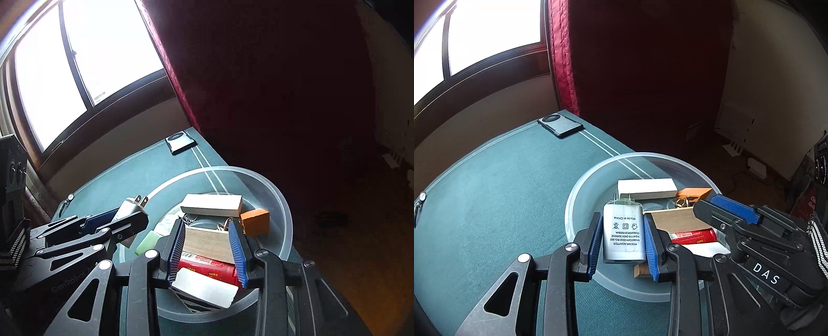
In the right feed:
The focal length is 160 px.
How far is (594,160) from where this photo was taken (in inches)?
11.97

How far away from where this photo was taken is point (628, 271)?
0.530 ft

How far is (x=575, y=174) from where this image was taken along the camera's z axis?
0.902 ft

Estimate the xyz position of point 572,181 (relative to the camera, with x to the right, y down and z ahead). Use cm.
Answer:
(-8.2, 1.0, 26.1)

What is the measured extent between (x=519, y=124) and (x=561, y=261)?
655 mm

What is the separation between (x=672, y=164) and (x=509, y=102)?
617 millimetres

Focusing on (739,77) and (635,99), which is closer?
(635,99)

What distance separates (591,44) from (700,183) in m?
0.446

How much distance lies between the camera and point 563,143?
1.124ft

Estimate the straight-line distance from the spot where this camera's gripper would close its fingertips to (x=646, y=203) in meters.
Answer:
0.108

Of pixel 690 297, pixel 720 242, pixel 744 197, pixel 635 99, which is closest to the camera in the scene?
pixel 690 297

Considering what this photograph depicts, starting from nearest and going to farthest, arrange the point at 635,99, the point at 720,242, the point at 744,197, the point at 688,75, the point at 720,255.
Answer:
1. the point at 720,255
2. the point at 720,242
3. the point at 635,99
4. the point at 688,75
5. the point at 744,197

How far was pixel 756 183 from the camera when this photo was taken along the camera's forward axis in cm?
119.0

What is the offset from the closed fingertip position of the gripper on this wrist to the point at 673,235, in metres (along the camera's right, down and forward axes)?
(0.061, 0.035, 0.040)

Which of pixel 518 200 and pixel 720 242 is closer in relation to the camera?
pixel 720 242

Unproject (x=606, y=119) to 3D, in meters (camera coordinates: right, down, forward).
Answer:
(-0.051, -0.192, 0.519)

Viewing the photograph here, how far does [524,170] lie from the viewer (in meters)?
0.274

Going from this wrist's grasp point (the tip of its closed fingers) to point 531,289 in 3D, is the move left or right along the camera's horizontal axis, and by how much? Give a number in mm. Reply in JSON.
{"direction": "left", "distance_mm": 42}

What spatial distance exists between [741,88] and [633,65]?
1552 mm

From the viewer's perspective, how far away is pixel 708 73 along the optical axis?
0.884m

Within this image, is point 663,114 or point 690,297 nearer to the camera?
point 690,297

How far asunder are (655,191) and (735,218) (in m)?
0.138

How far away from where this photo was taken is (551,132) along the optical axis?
14.80 inches

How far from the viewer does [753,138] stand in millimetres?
1316

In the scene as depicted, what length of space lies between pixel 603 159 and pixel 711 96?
4.345 feet

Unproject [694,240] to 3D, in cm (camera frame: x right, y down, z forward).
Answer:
(8.6, 7.6, 16.1)

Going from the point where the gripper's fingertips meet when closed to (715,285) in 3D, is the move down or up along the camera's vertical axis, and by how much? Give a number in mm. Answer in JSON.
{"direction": "down", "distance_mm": 17}
